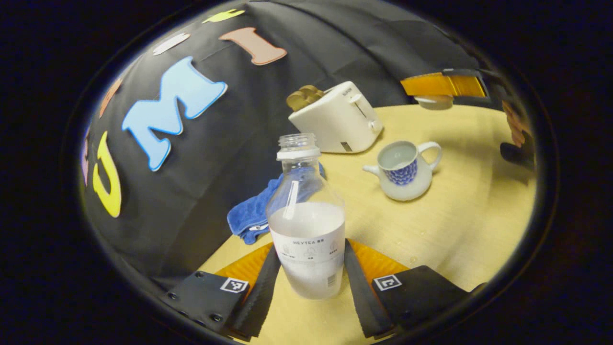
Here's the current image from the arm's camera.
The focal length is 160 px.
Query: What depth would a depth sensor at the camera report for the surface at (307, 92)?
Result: about 309 mm
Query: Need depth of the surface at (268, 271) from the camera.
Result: about 89 mm
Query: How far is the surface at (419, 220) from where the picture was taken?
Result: about 158 mm
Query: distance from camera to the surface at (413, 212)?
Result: about 173 mm
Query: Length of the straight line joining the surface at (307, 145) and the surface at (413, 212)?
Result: about 186 mm
